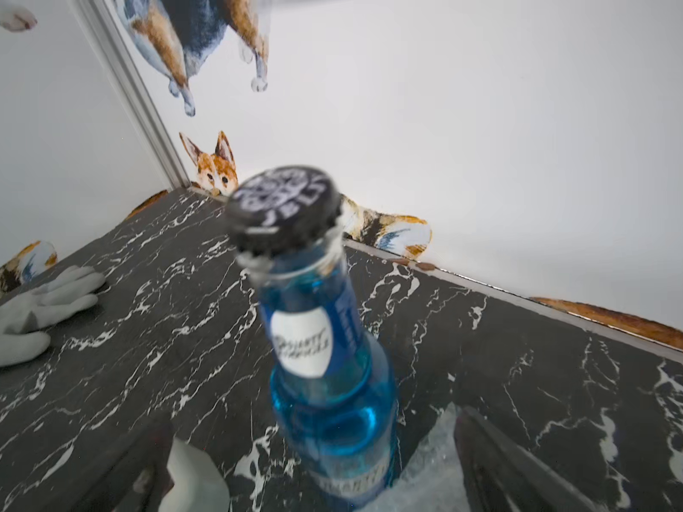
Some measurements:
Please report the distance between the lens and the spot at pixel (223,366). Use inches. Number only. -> 11
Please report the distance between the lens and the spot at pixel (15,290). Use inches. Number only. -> 16
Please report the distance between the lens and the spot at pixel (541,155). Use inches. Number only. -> 10
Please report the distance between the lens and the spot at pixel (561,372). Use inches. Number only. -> 10
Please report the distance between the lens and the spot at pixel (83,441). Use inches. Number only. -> 9
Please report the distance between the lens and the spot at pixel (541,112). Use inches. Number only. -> 10
